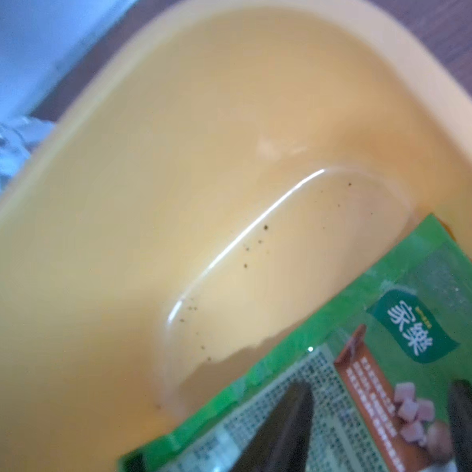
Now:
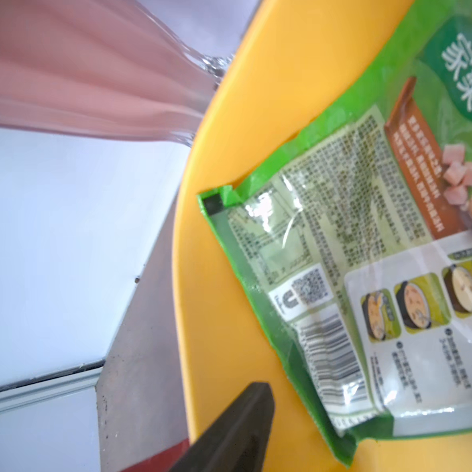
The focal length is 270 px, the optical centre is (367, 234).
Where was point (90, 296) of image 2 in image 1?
out of view
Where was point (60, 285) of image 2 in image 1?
out of view
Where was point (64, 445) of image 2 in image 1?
out of view
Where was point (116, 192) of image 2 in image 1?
out of view
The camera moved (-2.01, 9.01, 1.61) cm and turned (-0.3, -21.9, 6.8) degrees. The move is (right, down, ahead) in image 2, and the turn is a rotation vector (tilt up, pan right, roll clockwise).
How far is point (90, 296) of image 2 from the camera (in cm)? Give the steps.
Match in image 1: out of view, so can't triangulate
Depth by eye: about 38.3 cm
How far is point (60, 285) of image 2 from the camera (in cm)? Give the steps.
Match in image 1: out of view, so can't triangulate
Depth by eye: about 34.5 cm
